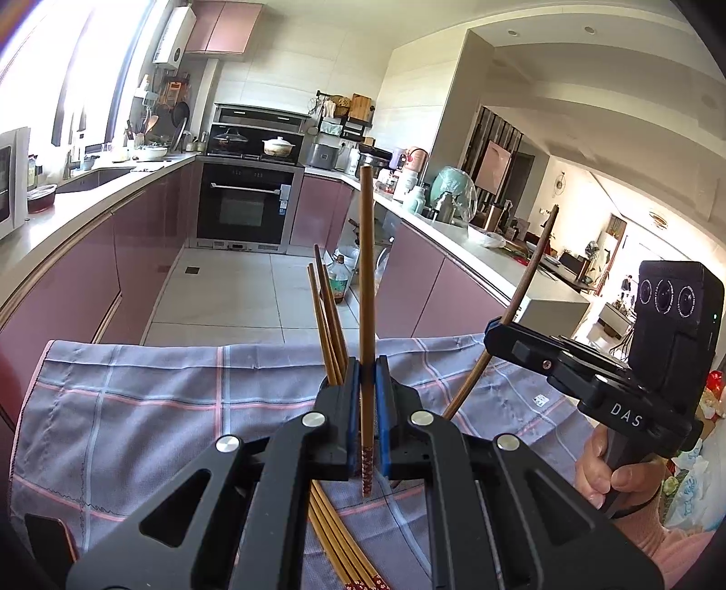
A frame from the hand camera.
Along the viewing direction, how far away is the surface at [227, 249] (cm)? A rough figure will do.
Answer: Around 216 cm.
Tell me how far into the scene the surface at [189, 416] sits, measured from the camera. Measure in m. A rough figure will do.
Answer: About 0.25 m from the camera.
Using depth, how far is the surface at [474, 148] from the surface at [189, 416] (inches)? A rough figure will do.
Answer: Roughly 147 in.
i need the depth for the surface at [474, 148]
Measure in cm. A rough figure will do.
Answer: Approximately 300 cm.
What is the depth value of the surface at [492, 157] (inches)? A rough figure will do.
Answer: The depth is 124 in.
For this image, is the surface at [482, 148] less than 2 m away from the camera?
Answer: No.
